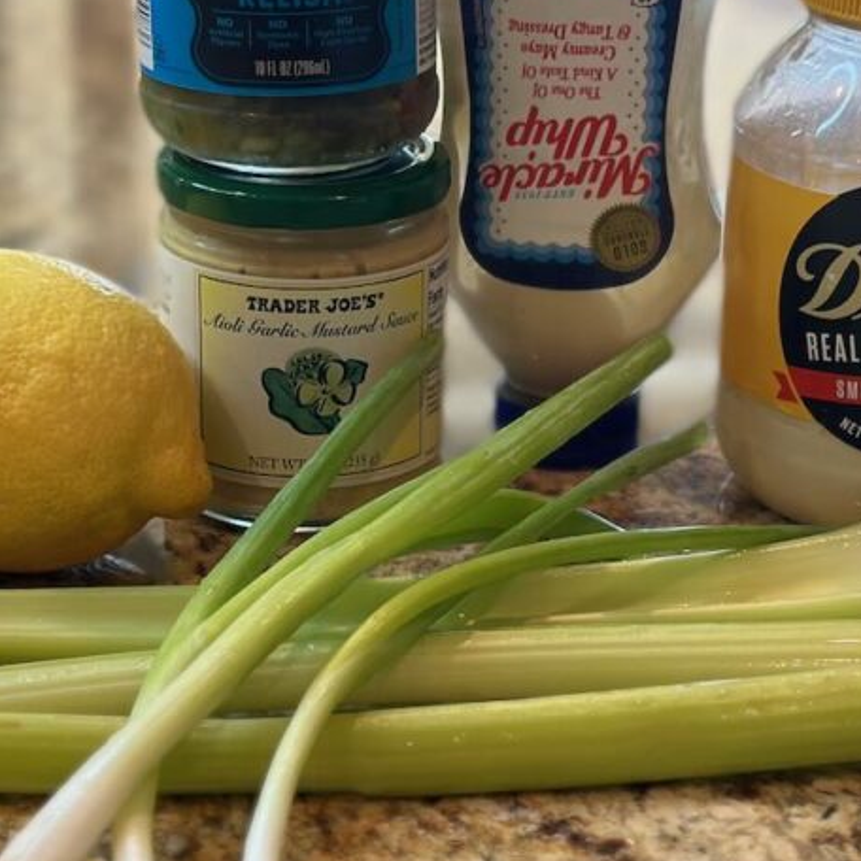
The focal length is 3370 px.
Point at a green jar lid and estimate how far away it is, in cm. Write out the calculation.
Position in the image: (308, 193)
Endpoints: (161, 197), (448, 185)
Size in the image = sqrt((448 - 161)^2 + (197 - 185)^2) = 287 px
Actual size: about 6.9 cm
Distance = focal length * actual size / size in the image = 3370 * 6.9 / 287 = 81.0 cm
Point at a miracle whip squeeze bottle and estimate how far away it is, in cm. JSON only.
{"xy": [578, 78], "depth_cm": 84.6}
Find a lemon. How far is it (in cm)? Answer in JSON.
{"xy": [14, 412], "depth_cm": 78.5}
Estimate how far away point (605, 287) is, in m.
0.869
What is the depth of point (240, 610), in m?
0.737
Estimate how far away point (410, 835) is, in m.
0.719
